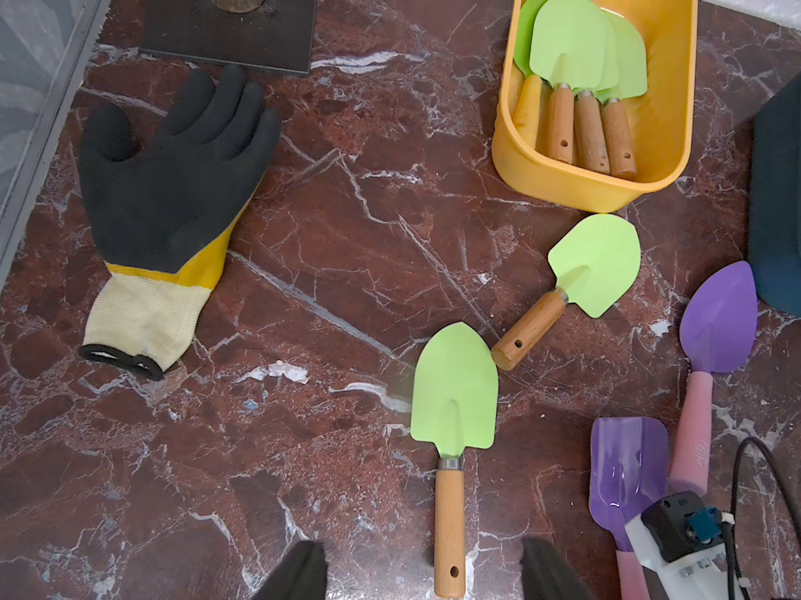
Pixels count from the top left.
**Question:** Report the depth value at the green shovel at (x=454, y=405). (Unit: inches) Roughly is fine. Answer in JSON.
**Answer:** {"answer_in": 13}

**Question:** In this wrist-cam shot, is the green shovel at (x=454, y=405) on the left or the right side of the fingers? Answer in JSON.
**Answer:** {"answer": "right"}

